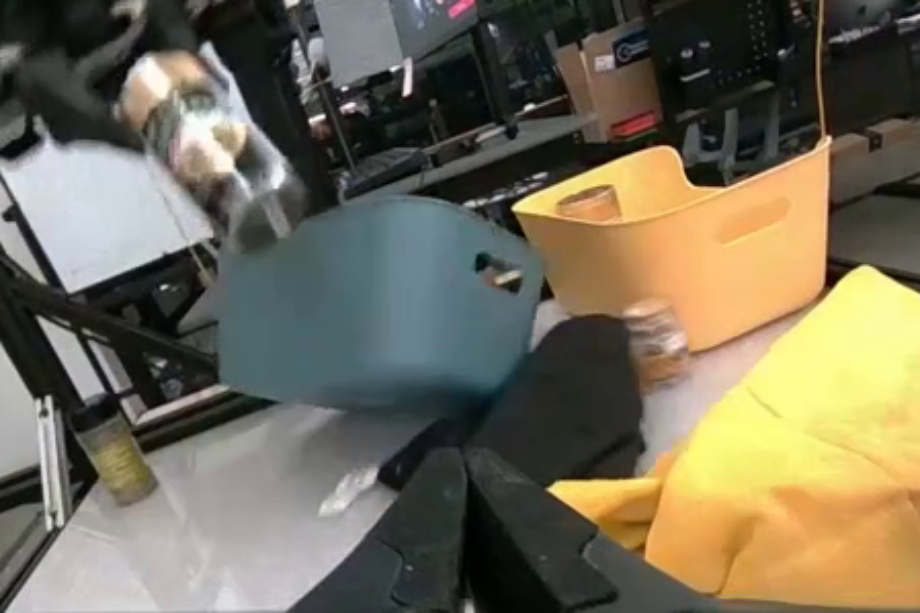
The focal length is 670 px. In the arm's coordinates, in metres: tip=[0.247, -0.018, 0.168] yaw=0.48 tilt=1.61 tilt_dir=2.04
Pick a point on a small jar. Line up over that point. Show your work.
Small jar: pixel (654, 341)
Going straight down, the gripper lands: below the picture
Offset right in the picture ≈ 0.130 m
Offset up in the picture ≈ 0.367 m
Picture right, in the arm's axes = (cos(yaw), sin(yaw)) = (cos(0.48), sin(0.48)) = (0.887, 0.462)
Picture up, in the arm's axes = (-sin(yaw), cos(yaw)) = (-0.462, 0.887)
Move = offset right × picture right + offset up × picture up = 0.130 × (0.887, 0.462) + 0.367 × (-0.462, 0.887) = (-0.054, 0.386) m
Target = tip + move = (0.247, -0.018) + (-0.054, 0.386) = (0.193, 0.368) m
Length of the move = √((-0.054)² + 0.386²) = 0.390 m
Lined up to begin with (within 0.02 m)? 0.390 ≥ 0.02, so no
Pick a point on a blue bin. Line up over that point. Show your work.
Blue bin: pixel (353, 300)
Going straight down, the gripper lands: below the picture
Offset right in the picture ≈ -0.057 m
Offset up in the picture ≈ 0.305 m
Picture right, in the arm's axes = (cos(yaw), sin(yaw)) = (cos(0.48), sin(0.48)) = (0.887, 0.462)
Picture up, in the arm's axes = (-sin(yaw), cos(yaw)) = (-0.462, 0.887)
Move = offset right × picture right + offset up × picture up = -0.057 × (0.887, 0.462) + 0.305 × (-0.462, 0.887) = (-0.191, 0.244) m
Target = tip + move = (0.247, -0.018) + (-0.191, 0.244) = (0.056, 0.226) m
Length of the move = √((-0.191)² + 0.244²) = 0.310 m
Lined up to begin with (within 0.02 m)? 0.310 ≥ 0.02, so no
